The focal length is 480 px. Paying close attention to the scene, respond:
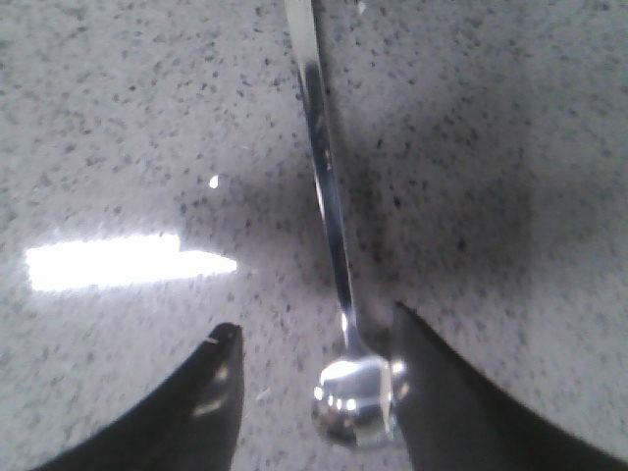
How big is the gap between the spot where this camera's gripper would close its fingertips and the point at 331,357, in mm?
62

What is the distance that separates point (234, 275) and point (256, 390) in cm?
4.5

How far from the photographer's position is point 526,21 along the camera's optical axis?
15.5cm

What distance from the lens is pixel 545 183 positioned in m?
0.165

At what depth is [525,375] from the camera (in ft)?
0.587

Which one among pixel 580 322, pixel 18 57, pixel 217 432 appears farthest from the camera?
pixel 580 322

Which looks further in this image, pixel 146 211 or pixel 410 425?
pixel 146 211

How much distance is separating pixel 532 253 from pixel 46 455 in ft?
0.632

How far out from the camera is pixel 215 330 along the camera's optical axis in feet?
0.356

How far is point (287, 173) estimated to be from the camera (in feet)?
0.534

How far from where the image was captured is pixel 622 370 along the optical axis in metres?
0.179

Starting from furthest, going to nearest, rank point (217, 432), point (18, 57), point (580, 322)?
point (580, 322), point (18, 57), point (217, 432)

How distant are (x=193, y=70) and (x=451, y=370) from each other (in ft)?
0.394

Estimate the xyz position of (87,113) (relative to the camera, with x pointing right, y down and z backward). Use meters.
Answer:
(-0.072, -0.036, -0.158)

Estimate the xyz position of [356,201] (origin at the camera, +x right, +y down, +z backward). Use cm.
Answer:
(1.6, -0.8, -16.5)

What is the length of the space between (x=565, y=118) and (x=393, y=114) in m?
0.057

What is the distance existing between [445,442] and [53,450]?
0.165 meters

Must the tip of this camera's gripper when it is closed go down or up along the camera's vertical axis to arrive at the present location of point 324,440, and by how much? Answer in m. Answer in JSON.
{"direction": "down", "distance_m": 0.049}

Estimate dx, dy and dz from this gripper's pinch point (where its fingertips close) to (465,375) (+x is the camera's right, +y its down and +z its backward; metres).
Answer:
(0.024, -0.005, 0.031)

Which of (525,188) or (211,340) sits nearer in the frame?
(211,340)

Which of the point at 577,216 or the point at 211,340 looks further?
the point at 577,216

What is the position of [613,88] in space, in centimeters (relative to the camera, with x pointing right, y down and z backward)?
(9.9, -4.4, -15.9)

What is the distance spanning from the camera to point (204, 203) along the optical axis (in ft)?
0.539

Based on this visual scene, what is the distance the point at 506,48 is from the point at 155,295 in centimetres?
14.4

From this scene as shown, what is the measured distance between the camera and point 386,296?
0.172 metres

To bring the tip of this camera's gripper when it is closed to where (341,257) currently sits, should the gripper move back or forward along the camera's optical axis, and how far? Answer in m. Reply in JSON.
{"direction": "forward", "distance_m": 0.049}

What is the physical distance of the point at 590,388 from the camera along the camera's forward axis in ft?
0.592
